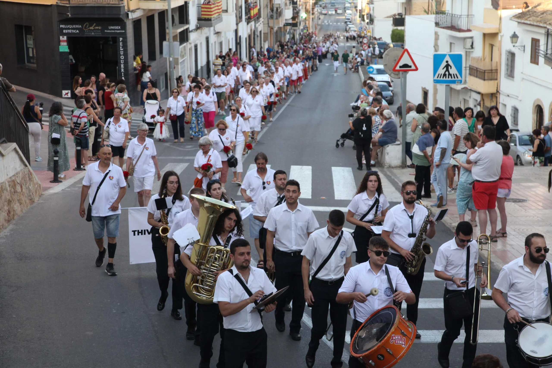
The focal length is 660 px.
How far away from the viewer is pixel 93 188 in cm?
960

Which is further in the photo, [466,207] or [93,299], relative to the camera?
[466,207]

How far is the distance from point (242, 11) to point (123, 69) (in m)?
31.2

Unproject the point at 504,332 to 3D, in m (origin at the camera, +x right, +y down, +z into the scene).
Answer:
(2.40, 1.55, 6.86)

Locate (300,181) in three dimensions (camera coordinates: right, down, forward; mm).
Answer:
(589, -53, 16078)

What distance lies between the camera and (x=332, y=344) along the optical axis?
7.74 m

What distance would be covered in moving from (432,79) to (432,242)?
34441 millimetres

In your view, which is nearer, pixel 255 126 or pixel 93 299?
pixel 93 299

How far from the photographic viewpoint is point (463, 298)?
6.81 meters

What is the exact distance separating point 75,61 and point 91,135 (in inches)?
583

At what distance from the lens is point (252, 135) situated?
73.3ft

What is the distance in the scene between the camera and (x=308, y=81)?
49531 millimetres

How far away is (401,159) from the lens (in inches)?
698

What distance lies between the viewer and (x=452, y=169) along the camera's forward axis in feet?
49.6

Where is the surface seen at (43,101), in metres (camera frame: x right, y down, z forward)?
(-9.43, -3.33, 26.58)

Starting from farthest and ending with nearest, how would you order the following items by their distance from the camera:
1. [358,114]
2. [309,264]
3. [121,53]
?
1. [121,53]
2. [358,114]
3. [309,264]

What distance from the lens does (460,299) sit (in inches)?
268

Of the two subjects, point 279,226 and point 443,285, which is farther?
point 443,285

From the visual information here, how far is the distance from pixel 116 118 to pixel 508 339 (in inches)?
414

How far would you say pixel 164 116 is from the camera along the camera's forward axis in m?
20.8

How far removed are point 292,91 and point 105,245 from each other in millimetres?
30482

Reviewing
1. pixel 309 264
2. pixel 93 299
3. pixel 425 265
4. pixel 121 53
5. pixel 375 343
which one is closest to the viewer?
pixel 375 343

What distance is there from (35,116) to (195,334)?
37.0 feet
